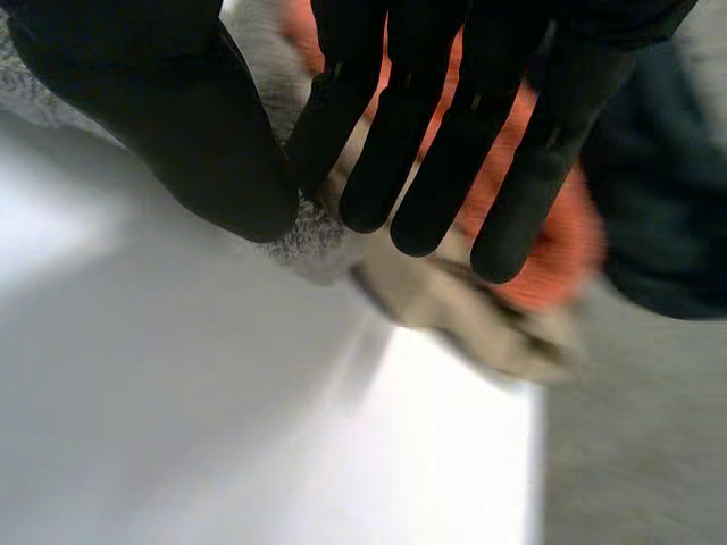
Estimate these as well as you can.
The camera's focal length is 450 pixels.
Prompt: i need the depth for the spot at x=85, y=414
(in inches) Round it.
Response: 5 inches

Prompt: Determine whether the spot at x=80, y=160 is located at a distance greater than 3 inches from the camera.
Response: Yes

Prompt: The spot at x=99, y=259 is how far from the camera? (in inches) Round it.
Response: 6 inches

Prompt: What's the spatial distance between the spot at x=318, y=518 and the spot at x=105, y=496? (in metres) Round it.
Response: 0.07 metres

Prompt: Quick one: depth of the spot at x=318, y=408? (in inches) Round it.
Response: 7 inches

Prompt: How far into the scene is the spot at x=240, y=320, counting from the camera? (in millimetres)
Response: 170 millimetres

